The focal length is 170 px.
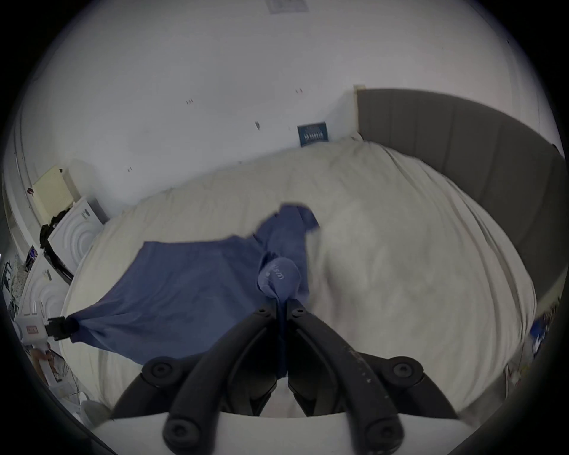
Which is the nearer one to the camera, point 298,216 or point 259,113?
point 298,216

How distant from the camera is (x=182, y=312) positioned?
254 mm

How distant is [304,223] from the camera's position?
1.213 feet

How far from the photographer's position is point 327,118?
0.852 metres

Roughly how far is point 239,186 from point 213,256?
13.64 inches

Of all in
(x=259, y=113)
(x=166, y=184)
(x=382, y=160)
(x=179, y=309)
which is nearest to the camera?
(x=179, y=309)

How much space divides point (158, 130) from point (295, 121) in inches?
33.61

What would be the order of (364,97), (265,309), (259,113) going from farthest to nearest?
(259,113) > (364,97) > (265,309)

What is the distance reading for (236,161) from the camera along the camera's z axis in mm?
969

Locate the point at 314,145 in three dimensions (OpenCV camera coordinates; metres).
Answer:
(0.169, -0.472, 0.871)

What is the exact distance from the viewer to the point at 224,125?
814 mm

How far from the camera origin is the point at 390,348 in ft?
0.537

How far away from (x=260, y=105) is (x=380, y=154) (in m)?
0.685

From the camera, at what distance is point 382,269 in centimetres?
25.7

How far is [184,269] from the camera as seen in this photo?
343 millimetres

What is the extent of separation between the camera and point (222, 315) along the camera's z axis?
24.0 cm

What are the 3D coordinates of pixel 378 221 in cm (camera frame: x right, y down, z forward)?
(20.4, -1.4, 33.1)

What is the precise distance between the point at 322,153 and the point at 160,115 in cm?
98.3

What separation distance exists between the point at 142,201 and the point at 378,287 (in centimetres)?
135.5

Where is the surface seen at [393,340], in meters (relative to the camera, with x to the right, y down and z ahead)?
(0.155, 0.160, 0.171)

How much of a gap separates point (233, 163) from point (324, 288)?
0.952m

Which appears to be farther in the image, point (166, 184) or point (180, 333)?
point (166, 184)
